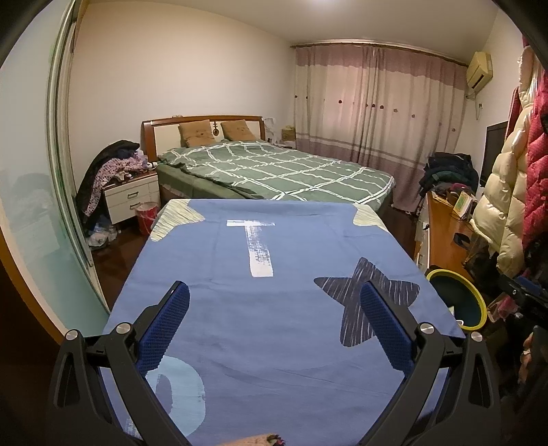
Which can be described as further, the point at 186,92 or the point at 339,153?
the point at 339,153

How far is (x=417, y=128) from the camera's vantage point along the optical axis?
224.7cm

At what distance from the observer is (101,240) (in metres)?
1.479

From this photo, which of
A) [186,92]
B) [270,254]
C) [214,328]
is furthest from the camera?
[186,92]

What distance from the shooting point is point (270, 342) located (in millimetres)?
251

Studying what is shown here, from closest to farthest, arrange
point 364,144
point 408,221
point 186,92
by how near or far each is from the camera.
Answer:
1. point 186,92
2. point 408,221
3. point 364,144

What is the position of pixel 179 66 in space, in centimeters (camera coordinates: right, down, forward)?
(-112.3, -193.5, 182.4)

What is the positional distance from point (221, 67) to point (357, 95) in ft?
6.798

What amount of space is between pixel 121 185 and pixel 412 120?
3.678 metres

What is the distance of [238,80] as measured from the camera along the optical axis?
2.530m

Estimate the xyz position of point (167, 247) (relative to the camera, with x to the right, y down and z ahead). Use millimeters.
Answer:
(-225, 46, 415)

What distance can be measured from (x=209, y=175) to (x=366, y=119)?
2.579 meters

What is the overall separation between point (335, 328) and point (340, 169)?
2.018 meters

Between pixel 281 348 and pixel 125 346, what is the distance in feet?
0.767

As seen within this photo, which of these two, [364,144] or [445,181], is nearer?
[445,181]

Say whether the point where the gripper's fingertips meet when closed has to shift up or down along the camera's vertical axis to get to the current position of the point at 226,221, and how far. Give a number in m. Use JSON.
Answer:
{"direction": "up", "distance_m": 0.046}

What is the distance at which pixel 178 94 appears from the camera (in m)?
2.004

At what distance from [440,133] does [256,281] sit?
3365mm

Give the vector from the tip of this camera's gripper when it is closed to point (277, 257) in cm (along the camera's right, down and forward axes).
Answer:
(1.2, 2.7, 28.9)

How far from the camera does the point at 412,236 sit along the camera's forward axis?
2152mm

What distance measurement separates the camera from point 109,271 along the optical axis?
50.17 inches

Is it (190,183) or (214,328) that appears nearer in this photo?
(214,328)

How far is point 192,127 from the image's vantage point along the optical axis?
7.217ft

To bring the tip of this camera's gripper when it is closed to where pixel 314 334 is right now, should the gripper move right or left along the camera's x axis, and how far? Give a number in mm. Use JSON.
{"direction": "right", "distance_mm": 61}

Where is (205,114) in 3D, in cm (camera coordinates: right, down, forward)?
(-87.5, -146.7, 239.9)

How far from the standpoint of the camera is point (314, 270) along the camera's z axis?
0.390m

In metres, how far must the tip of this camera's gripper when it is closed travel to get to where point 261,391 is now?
0.166
